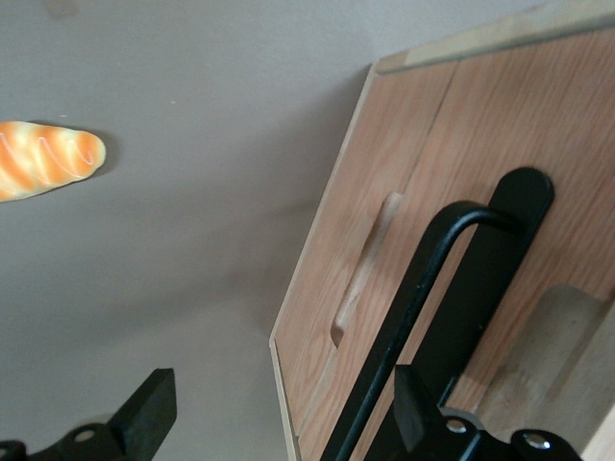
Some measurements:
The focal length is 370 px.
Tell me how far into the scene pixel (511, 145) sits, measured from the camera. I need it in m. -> 0.169 m
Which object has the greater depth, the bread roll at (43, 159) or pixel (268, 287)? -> pixel (268, 287)
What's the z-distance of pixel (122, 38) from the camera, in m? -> 0.322 m
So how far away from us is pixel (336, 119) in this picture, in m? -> 0.383 m
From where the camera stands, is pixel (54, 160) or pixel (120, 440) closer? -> pixel (120, 440)
